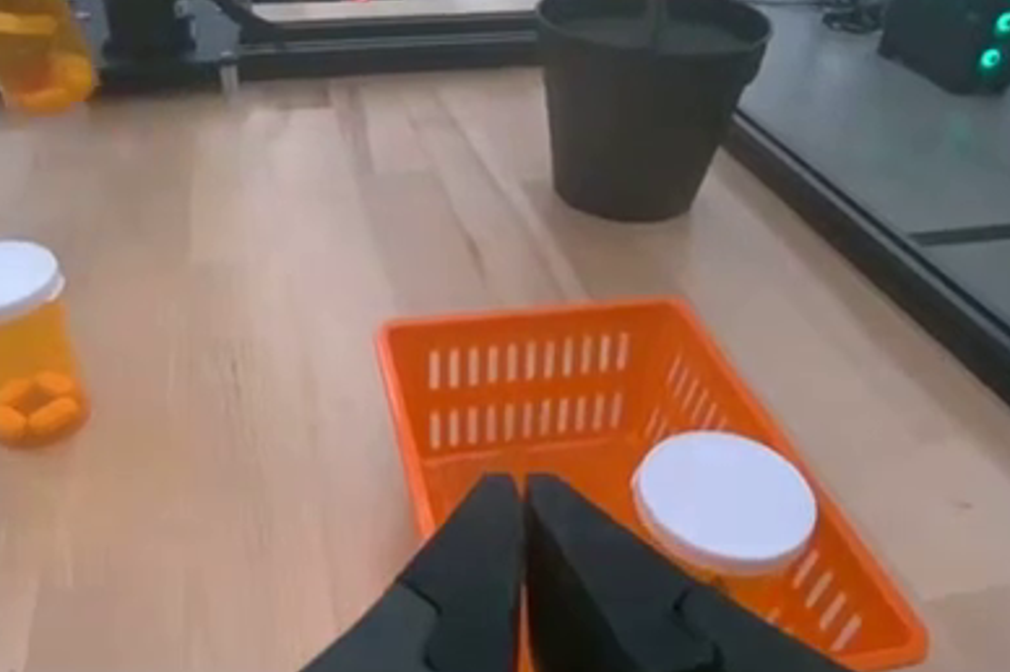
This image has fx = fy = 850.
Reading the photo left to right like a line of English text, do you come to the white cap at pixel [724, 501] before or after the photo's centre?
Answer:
after
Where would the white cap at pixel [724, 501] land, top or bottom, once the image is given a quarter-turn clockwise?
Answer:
bottom
